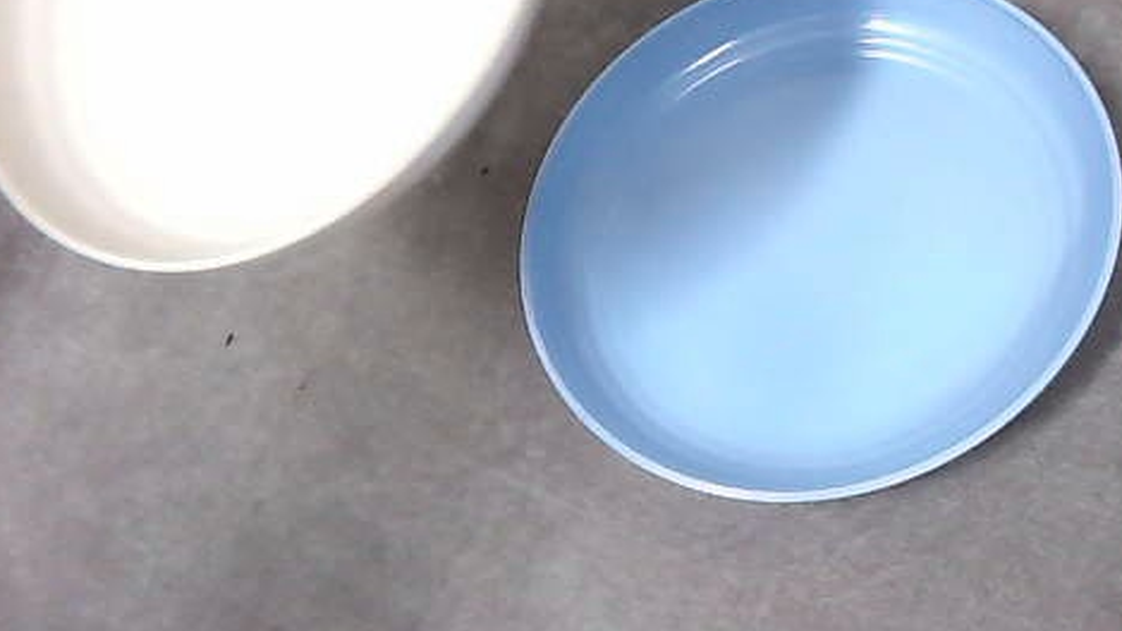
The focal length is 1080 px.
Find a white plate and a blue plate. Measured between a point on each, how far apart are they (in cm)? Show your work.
White plate: pixel (245, 32), depth ~ 35.2 cm
Blue plate: pixel (824, 223), depth ~ 37.5 cm
Offset in the image plane ~ 19.9 cm
Depth offset = 37.5 - 35.2 = 2.3 cm
Straight-line distance = sqrt(offset in the image plane**2 + depth offset**2) = sqrt(19.9**2 + 2.3**2) = 20.0 cm
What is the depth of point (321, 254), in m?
0.433
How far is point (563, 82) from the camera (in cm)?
43.2
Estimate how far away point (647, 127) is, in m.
0.402
